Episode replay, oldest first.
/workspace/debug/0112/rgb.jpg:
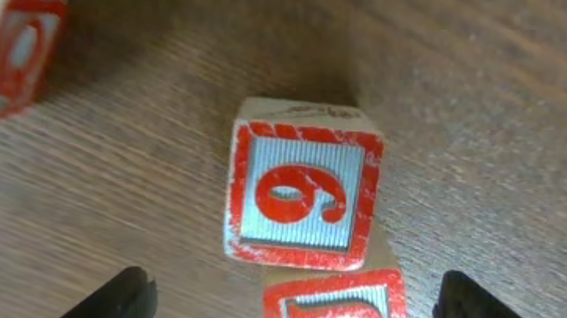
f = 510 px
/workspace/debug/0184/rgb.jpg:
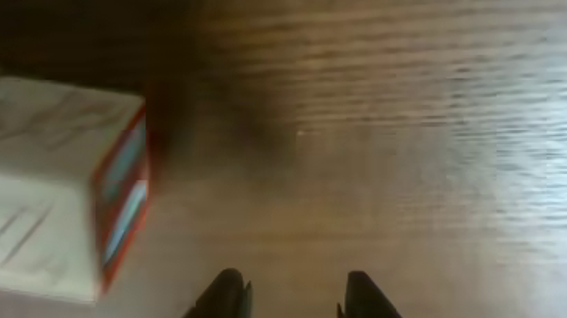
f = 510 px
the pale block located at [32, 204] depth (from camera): 8 centimeters
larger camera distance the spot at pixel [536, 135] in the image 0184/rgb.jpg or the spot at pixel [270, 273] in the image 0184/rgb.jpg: The spot at pixel [270, 273] in the image 0184/rgb.jpg
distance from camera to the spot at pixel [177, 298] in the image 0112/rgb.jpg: 14 centimeters
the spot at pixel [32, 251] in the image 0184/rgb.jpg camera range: 9 centimeters
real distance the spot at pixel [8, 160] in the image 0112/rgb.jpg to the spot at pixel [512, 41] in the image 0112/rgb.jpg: 13 centimeters
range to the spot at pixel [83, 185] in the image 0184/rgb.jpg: 8 centimeters
